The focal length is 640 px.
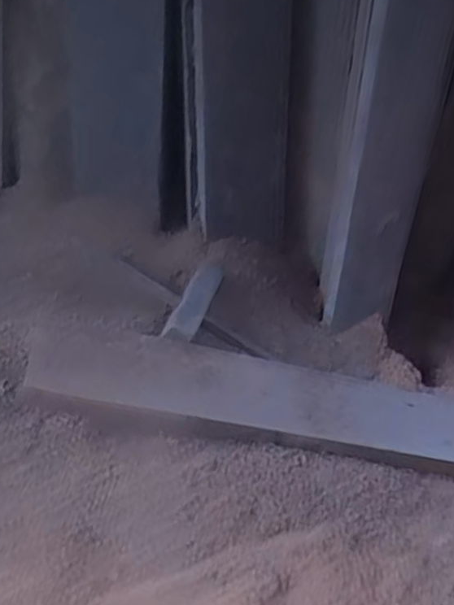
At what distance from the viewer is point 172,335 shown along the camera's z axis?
2.684 ft

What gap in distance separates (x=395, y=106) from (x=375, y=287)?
0.997ft

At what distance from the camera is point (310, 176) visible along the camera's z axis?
96.8cm

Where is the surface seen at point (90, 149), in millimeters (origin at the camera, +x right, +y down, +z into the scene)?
(-195, -219, 919)

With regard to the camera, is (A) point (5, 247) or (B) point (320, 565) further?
(A) point (5, 247)

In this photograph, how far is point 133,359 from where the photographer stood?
2.568 feet

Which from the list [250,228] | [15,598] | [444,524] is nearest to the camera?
[15,598]

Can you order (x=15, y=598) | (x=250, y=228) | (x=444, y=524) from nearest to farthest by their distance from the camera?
(x=15, y=598) → (x=444, y=524) → (x=250, y=228)

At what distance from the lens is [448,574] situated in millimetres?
826

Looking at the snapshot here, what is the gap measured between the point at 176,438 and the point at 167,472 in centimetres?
4.5

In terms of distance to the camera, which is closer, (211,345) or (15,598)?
(15,598)

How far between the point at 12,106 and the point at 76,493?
1.793 feet

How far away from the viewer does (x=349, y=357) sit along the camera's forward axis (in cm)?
100.6

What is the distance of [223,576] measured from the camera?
70.1 centimetres

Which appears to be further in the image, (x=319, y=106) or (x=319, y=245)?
(x=319, y=245)

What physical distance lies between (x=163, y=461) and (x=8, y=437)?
196 millimetres

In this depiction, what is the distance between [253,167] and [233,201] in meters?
0.057

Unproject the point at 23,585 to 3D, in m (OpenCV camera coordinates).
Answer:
(-0.222, 0.308, 0.695)

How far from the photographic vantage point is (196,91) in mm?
836

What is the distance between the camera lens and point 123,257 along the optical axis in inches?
34.49

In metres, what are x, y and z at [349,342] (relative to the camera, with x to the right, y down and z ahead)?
(0.194, 0.064, 1.014)

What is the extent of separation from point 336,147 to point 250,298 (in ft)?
0.828

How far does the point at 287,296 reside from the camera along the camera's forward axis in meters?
1.000
